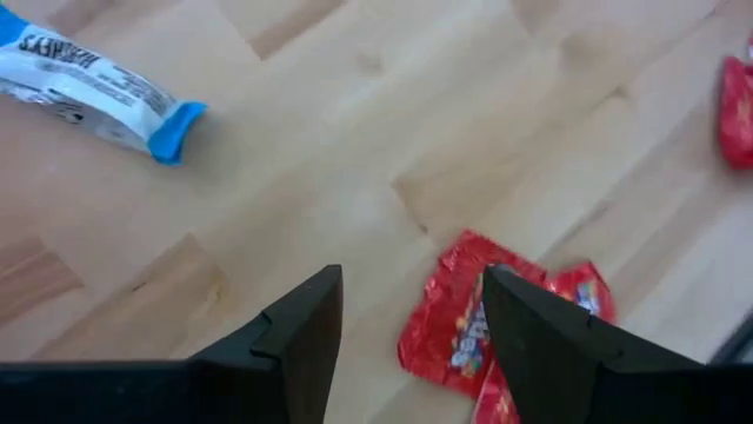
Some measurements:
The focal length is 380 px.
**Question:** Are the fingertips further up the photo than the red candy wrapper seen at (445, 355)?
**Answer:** Yes.

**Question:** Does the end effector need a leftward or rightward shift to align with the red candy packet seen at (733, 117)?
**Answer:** Right.

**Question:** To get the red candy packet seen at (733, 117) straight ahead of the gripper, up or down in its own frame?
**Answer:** Up.

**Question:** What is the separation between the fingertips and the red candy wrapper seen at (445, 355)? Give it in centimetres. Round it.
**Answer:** 11 cm.

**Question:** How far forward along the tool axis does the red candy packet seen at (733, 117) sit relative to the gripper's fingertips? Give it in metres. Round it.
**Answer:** 0.16 m.

